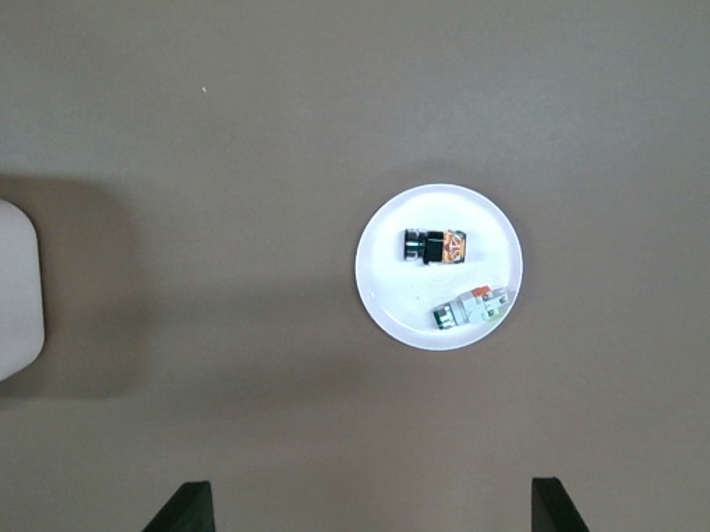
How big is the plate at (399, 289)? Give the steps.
Real span: about 18.7 cm
Edges: (355, 267), (522, 267)
Span in pixels = 522 - 355 = 167 px
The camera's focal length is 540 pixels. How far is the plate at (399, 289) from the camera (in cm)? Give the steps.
Distance from the camera = focal length * real span / span in pixels = 540 * 18.7 / 167 = 60.5 cm
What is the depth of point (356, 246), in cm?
61.3
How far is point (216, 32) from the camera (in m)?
0.573
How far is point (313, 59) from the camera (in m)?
0.578
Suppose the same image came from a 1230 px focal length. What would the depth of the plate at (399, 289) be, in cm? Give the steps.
Distance from the camera = focal length * real span / span in pixels = 1230 * 18.7 / 167 = 137.7 cm
